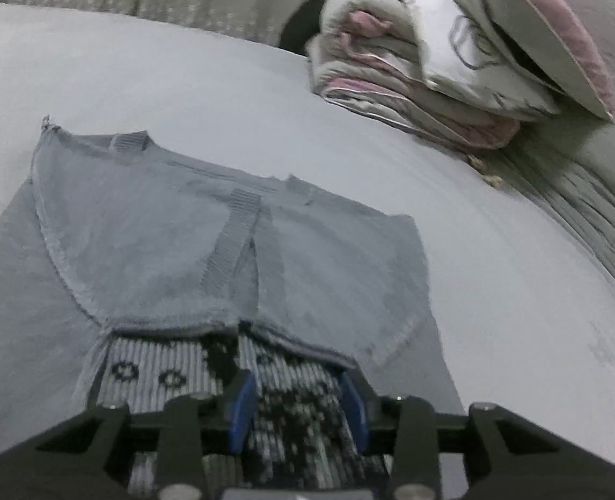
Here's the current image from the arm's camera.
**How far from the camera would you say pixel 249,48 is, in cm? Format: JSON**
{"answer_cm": 103.7}

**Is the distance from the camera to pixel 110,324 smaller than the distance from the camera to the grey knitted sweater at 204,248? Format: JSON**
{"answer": true}

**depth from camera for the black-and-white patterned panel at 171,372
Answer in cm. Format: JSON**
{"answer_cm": 17.0}

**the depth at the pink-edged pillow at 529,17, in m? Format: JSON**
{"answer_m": 0.540}

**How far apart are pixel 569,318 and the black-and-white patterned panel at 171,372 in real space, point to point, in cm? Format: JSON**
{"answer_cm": 42.1}

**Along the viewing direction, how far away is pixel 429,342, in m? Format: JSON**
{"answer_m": 0.250}

